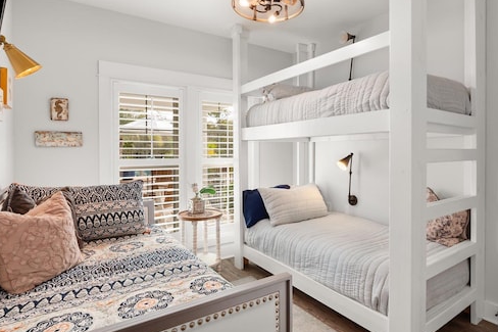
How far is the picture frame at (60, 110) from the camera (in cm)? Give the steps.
Edge pixels: (59, 97), (59, 121)
Physical span ≈ 20.6 cm
Apparent span = 121 - 97 = 24 px
Focal length ≈ 310 px
Distance = focal length × physical span / apparent span = 310 × 20.6 / 24 = 266.1 cm
